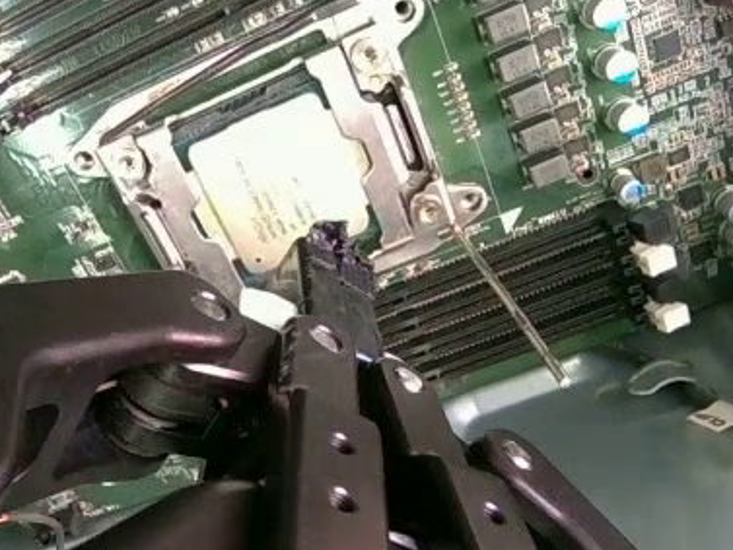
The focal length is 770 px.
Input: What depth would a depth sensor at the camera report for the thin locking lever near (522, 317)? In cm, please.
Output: Roughly 23.5 centimetres from the viewpoint.
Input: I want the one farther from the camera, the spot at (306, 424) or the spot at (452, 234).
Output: The more distant is the spot at (452, 234).
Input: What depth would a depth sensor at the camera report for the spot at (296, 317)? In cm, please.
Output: About 12.7 centimetres from the camera.
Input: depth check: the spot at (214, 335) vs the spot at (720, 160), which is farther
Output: Looks like the spot at (720, 160).
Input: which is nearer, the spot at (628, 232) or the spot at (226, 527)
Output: The spot at (226, 527), it seems.
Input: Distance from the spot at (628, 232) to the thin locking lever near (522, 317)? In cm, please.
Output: Roughly 3.8 centimetres in a straight line.
